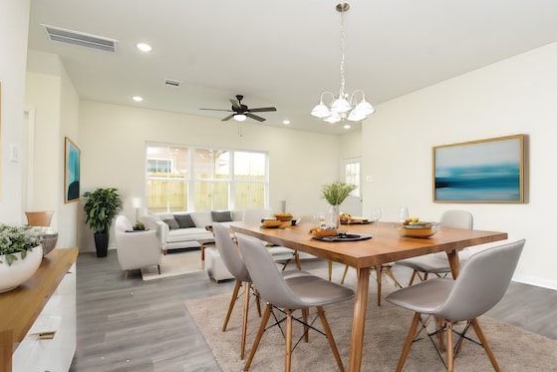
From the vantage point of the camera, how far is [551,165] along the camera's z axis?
3204mm

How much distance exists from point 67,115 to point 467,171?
5685 mm

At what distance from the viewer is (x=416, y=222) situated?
1.91 metres

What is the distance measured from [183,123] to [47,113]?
2.80m

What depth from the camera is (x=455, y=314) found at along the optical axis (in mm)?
1401

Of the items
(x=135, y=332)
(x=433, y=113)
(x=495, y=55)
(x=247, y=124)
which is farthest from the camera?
(x=247, y=124)

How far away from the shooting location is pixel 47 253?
166 cm

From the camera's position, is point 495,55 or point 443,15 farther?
point 495,55

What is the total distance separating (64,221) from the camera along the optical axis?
4.17 m

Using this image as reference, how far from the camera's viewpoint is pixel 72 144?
4642 mm

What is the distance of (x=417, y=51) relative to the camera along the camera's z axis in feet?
11.1

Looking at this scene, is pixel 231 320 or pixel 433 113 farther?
pixel 433 113

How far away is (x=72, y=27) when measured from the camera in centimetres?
308

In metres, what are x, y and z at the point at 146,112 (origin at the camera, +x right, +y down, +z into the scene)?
(-2.62, -1.48, 6.10)

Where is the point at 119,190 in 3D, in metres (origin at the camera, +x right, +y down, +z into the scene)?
(-3.02, 0.09, 5.86)

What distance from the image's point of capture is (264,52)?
353 cm

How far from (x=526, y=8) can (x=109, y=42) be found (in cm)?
420

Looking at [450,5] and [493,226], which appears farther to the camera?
[493,226]

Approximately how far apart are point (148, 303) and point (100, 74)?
328 cm

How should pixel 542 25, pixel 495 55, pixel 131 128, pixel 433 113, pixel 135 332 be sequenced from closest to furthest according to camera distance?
pixel 135 332
pixel 542 25
pixel 495 55
pixel 433 113
pixel 131 128

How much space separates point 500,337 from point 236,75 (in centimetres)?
406

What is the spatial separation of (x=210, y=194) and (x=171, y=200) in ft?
2.73

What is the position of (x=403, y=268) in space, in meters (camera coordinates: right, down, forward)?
(1.73, 1.14, 4.08)
